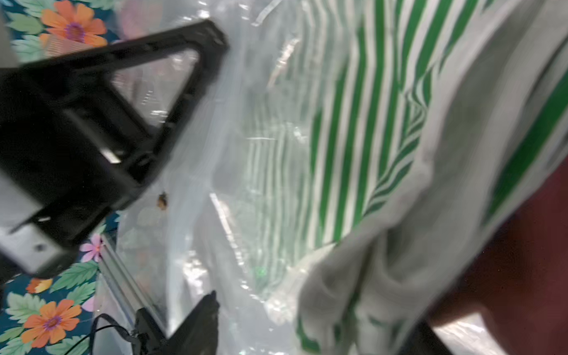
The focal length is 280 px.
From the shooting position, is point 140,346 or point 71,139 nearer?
point 71,139

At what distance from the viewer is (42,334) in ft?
1.991

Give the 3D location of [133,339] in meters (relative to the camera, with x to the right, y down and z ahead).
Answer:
(-0.230, 0.229, 0.456)

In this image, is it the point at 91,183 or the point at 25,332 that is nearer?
the point at 91,183

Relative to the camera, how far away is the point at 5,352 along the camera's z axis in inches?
22.54

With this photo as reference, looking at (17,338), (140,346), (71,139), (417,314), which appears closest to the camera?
(417,314)

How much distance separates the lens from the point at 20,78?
0.108 meters

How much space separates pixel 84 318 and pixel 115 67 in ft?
2.387

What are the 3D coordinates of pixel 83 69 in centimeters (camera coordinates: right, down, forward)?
(-8.5, -4.3, 11.8)

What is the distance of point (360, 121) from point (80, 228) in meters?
0.140

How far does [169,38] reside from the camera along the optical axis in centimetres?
12.6

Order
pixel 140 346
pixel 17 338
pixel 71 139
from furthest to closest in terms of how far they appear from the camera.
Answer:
1. pixel 17 338
2. pixel 140 346
3. pixel 71 139

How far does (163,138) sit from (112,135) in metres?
0.021

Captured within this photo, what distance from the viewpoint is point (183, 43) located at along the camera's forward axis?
0.128 meters

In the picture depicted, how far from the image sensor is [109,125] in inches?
4.94

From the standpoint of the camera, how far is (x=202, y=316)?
0.096 metres

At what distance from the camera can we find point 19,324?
1.878 ft

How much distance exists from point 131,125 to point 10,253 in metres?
0.061

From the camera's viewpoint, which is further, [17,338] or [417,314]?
[17,338]

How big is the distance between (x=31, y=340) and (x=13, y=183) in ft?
2.342

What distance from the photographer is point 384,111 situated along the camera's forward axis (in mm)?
140

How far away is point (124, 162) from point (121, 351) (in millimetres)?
524

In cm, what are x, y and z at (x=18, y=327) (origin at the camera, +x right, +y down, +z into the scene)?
(-50.8, 26.5, 57.3)
